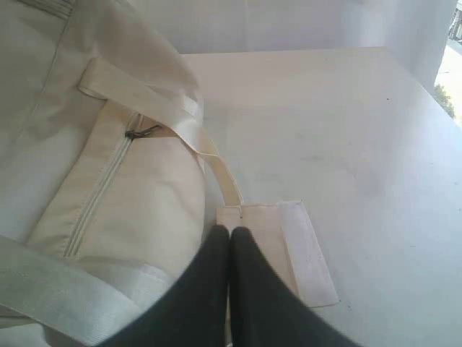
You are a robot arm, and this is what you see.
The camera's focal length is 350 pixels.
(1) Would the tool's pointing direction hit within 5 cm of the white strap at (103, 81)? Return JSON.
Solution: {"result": false}
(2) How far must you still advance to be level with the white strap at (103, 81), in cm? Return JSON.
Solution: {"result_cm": 25.1}
